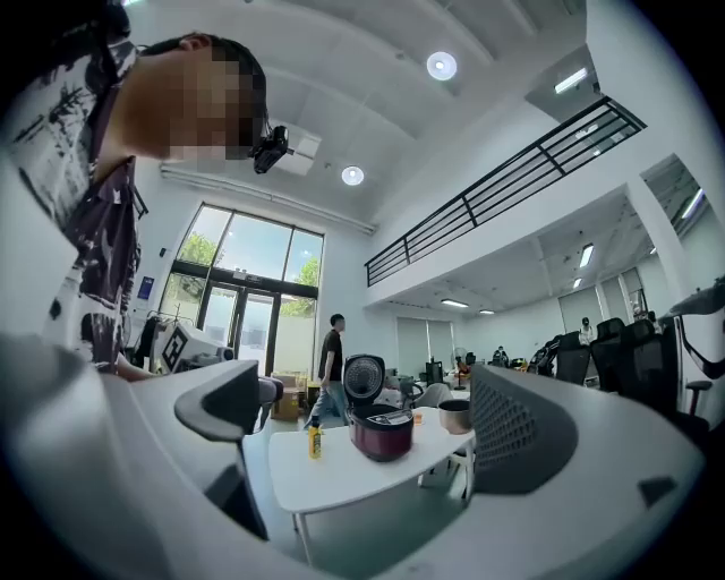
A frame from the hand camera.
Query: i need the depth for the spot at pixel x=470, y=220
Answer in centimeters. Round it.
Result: 247 cm
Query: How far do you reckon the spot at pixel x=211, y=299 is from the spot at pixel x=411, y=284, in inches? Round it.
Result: 167 in
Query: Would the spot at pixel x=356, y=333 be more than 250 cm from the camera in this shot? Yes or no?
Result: yes
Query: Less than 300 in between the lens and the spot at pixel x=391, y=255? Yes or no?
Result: yes
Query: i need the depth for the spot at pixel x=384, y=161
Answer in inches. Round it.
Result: 165 in
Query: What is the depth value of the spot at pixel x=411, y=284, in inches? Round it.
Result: 127 in
